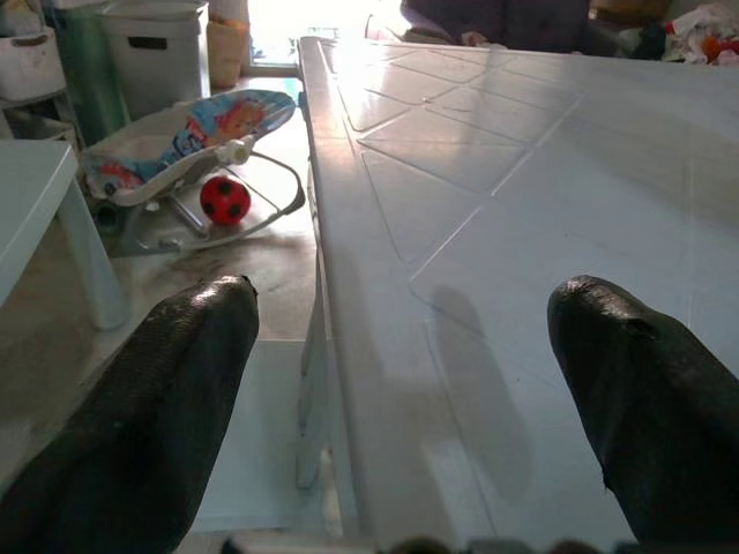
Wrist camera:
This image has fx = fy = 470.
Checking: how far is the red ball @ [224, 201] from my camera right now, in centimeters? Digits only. 131.0
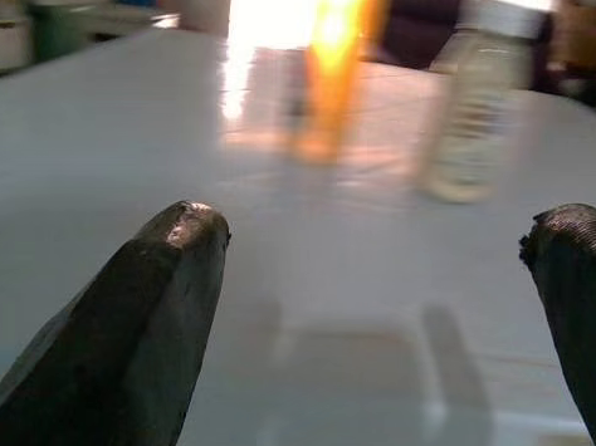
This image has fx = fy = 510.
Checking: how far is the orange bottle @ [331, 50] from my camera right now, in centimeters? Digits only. 33.9
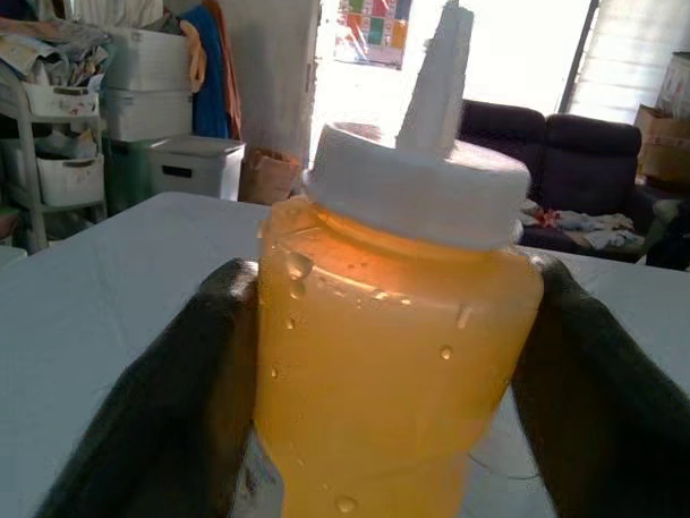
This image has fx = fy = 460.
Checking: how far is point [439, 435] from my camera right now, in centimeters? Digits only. 7.7
